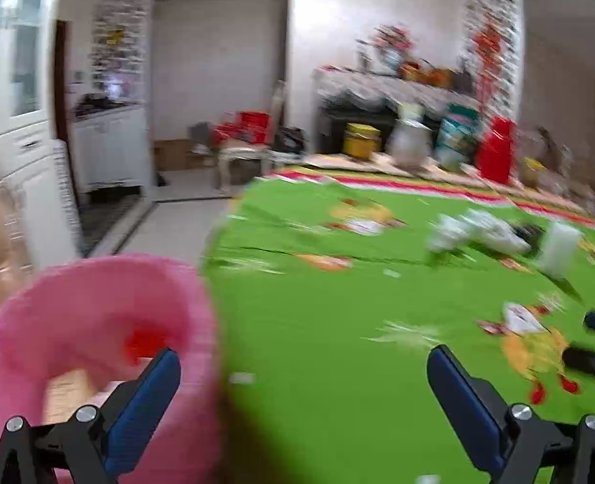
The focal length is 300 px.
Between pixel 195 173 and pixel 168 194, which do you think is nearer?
pixel 168 194

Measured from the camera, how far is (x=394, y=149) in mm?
838

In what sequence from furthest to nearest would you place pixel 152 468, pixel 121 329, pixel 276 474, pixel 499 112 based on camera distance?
pixel 499 112 → pixel 121 329 → pixel 276 474 → pixel 152 468

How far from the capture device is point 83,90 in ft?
7.759

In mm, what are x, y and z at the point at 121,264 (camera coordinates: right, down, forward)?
(-180, 20, 269)

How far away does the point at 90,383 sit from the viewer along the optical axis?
0.800 feet

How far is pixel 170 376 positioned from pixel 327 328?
175mm

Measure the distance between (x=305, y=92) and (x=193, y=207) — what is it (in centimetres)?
147.3

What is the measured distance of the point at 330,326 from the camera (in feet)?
0.834

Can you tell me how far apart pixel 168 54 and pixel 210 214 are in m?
2.558

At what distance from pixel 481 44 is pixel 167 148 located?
391.1 cm

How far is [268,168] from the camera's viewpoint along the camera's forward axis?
2688 mm

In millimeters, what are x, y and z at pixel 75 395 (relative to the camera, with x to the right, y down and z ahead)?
(-231, 150, 214)

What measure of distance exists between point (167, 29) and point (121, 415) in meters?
4.417

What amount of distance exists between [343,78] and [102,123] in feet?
7.807

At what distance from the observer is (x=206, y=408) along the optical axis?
0.163 m

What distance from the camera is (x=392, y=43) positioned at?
2.219 m

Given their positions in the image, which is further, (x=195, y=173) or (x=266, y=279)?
(x=195, y=173)

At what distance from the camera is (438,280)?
0.326 m

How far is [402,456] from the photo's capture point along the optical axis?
145 millimetres

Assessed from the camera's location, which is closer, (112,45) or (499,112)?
(499,112)

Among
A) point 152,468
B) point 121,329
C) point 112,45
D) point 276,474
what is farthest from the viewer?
point 112,45

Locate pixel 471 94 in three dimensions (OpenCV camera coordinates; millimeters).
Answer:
(1677, -1490, 2330)
